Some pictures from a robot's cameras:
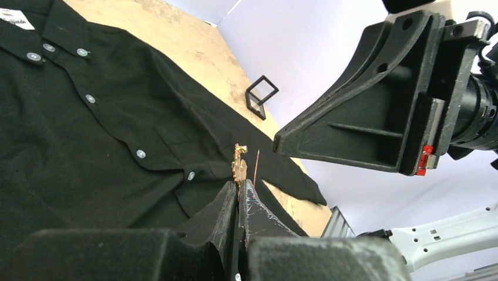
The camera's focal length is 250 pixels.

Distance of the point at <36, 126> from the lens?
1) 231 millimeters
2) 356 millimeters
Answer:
1
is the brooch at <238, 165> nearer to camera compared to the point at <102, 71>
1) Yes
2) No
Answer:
1
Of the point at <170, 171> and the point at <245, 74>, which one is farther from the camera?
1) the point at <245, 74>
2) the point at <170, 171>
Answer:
1
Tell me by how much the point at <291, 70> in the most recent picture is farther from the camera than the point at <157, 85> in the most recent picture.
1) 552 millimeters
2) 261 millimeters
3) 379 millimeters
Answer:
3
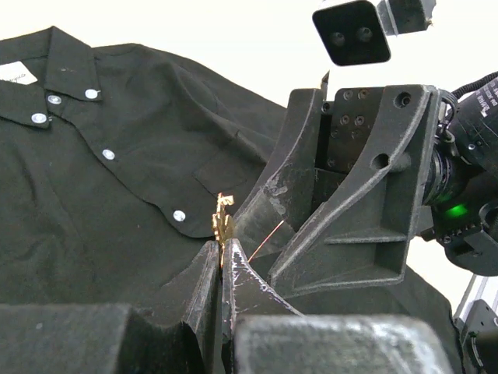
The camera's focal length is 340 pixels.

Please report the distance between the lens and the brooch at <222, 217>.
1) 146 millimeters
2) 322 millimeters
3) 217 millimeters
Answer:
1
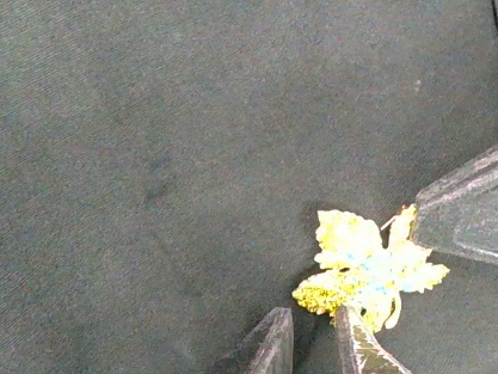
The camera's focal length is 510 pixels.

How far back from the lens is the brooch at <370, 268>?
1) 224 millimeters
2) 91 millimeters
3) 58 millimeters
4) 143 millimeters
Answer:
4
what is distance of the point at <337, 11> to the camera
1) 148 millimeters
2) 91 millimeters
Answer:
1
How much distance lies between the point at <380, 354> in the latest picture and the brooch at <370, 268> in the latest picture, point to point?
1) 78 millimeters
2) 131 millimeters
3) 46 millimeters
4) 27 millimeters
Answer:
3
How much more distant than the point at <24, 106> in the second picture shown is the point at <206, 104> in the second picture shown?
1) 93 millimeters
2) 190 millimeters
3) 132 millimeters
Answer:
1
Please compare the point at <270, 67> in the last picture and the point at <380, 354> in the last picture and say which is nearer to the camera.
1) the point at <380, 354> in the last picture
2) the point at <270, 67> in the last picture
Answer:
1
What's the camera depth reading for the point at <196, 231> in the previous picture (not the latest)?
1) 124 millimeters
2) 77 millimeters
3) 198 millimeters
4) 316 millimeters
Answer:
4
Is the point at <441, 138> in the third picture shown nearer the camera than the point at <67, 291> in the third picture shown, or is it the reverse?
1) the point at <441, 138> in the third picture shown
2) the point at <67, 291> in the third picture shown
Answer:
2
